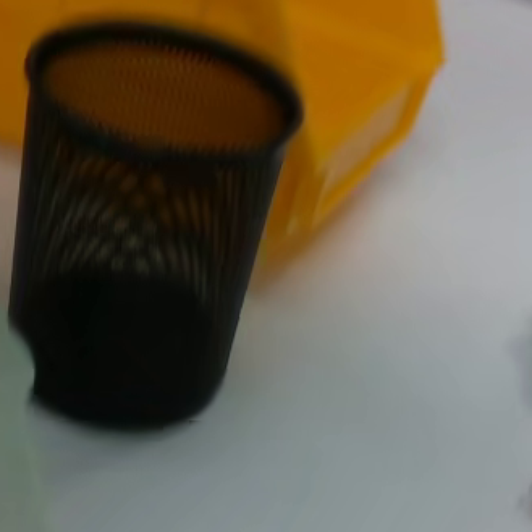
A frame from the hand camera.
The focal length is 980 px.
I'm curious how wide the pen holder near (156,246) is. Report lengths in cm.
7.5 cm

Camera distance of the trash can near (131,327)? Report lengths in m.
0.304 m

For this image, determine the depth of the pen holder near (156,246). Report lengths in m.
0.287 m

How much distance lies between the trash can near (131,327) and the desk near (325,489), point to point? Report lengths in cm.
8.5 cm

